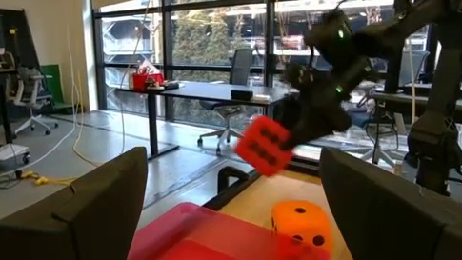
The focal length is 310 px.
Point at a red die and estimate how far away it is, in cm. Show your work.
Position in the image: (259, 150)
Endpoints: (246, 129), (287, 163)
Size in pixels = √((287 − 246)² + (163 − 129)²) = 53 px
Real size ≈ 8.5 cm
Distance = focal length × real size / size in pixels = 310 × 8.5 / 53 = 49.7 cm
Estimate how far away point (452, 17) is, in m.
0.60
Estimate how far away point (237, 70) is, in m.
3.72
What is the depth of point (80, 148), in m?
3.69
